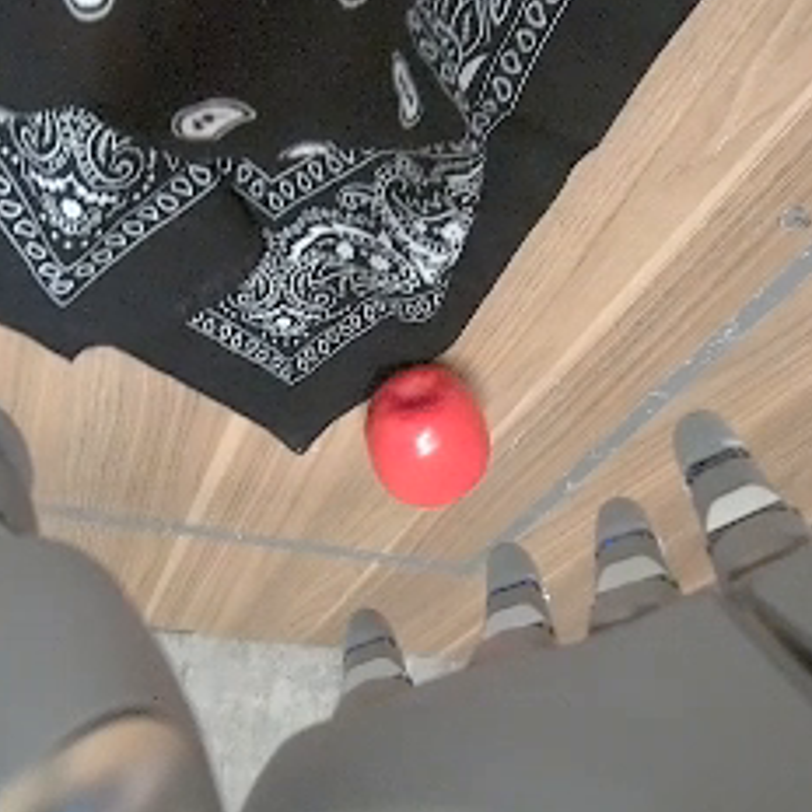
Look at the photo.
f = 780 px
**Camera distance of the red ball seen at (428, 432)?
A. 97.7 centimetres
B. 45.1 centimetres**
B. 45.1 centimetres

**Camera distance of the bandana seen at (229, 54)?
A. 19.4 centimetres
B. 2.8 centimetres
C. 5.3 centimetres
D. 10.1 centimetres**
A. 19.4 centimetres

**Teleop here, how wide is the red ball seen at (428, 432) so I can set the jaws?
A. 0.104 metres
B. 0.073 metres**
B. 0.073 metres

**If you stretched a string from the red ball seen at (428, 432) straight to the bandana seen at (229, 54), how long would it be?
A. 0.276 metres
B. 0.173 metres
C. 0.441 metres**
A. 0.276 metres

